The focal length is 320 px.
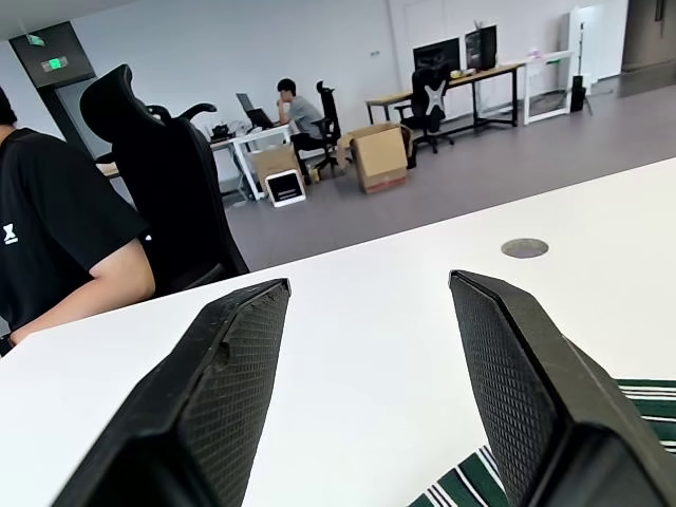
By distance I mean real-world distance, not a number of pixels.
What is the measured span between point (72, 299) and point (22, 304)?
0.123m

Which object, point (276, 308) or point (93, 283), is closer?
point (276, 308)

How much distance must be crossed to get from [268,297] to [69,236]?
737mm

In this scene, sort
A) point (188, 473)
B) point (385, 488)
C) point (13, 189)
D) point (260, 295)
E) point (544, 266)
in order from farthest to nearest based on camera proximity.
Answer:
1. point (13, 189)
2. point (544, 266)
3. point (385, 488)
4. point (260, 295)
5. point (188, 473)

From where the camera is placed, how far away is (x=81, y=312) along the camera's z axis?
2.050 feet

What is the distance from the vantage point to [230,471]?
61 mm

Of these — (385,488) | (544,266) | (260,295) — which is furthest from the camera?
(544,266)

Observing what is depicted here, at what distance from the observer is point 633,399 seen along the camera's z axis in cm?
20.2

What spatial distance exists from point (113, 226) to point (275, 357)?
72.2 centimetres

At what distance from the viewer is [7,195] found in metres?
0.584

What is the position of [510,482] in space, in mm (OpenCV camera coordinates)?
(32, 42, 64)

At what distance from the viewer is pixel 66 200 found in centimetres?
60.6

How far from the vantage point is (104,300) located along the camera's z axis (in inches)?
25.22

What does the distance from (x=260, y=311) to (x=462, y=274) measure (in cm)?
5.6

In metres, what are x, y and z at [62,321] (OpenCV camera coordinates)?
(-0.551, 0.097, 0.615)

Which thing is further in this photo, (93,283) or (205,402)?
(93,283)

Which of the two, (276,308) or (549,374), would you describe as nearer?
(549,374)

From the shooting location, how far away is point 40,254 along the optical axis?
62.4 cm

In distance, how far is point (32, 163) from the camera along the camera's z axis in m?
0.590

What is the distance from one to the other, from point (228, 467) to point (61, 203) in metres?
0.768

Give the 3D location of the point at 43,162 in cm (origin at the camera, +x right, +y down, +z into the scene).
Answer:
(-57.5, -20.5, 59.8)

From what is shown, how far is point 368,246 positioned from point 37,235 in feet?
2.106

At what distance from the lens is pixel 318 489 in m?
0.211
